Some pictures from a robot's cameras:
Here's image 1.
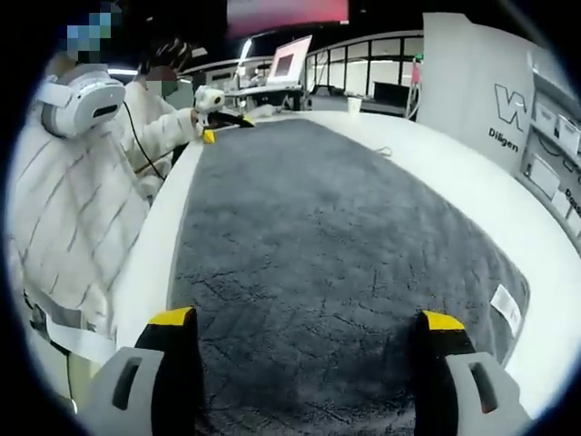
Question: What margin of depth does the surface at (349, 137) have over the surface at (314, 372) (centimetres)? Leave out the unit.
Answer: 34.0

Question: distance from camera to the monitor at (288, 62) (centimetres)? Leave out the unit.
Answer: 62.9

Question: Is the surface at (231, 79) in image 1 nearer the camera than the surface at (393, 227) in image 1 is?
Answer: nope

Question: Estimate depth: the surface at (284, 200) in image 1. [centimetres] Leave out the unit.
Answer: 20.6

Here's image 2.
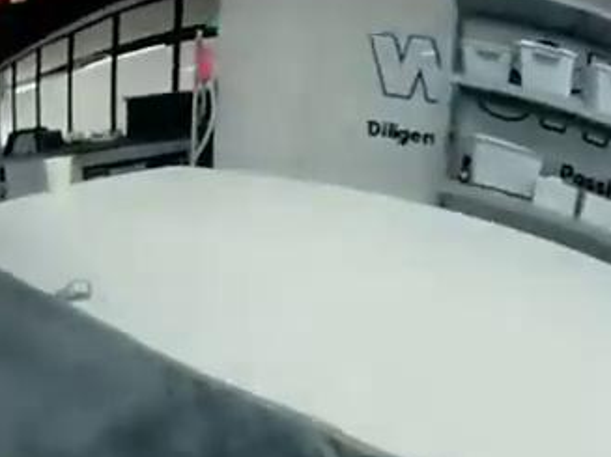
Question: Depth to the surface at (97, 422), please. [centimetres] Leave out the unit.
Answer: 17.0

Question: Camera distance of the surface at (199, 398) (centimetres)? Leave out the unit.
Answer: 20.3

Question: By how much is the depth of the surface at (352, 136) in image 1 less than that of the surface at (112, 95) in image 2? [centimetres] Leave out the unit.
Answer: 371.8

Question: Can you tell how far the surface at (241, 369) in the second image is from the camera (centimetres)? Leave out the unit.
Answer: 23.8

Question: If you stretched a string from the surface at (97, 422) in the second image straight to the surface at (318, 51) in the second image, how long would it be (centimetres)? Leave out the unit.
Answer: 282.4

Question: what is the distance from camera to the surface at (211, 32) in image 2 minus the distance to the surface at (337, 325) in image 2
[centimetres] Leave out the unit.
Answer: 314.4

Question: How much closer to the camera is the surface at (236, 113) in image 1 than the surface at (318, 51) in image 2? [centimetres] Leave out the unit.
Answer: 212.3

